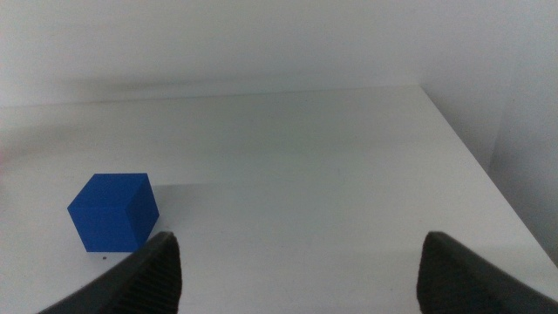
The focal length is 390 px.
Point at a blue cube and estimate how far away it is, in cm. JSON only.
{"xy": [113, 210], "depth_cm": 31.5}
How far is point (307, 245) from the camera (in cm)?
33.6
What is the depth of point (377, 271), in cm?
30.8
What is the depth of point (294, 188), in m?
0.408
